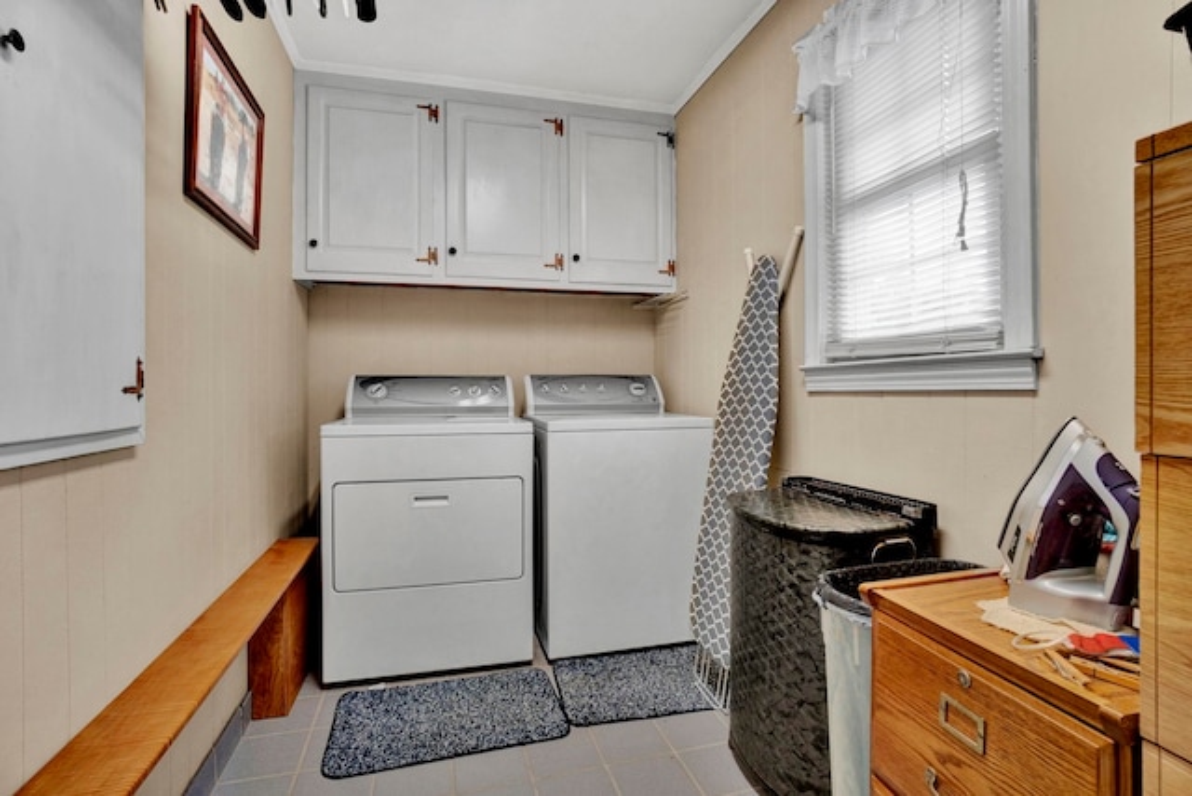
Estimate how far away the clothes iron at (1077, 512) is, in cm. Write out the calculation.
Edge pixels: (1070, 418), (1070, 621)
Physical span across the line of sight ~ 33.8 cm
Span in the image = 621 - 418 = 203 px
Focal length ~ 580 px
Distance from the camera = focal length * physical span / span in the image = 580 * 33.8 / 203 = 96.6 cm
